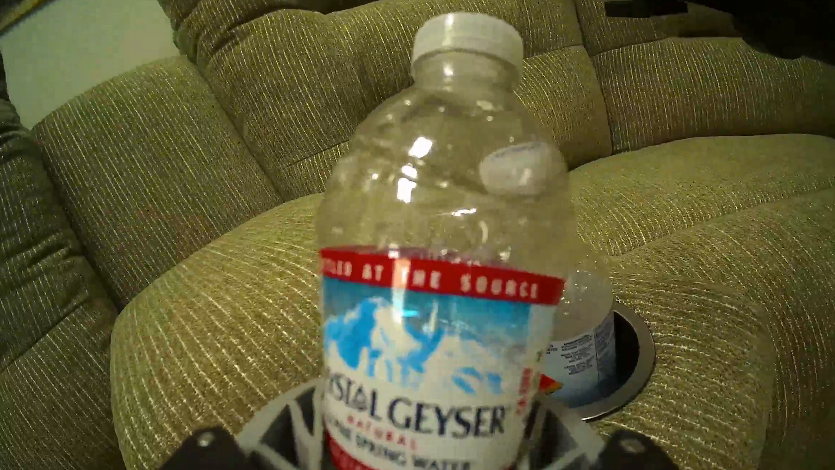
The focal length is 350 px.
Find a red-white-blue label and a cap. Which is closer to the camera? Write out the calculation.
Red-white-blue label: at (435, 344), depth: about 6.9 cm
Cap: at (451, 31), depth: about 9.2 cm
Compare the depths: 6.9 < 9.2
Answer: red-white-blue label
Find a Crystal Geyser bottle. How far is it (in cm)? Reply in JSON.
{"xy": [445, 223], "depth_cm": 8.0}
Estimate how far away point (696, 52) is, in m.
0.542
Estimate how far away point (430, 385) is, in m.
0.069
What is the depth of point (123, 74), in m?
0.470
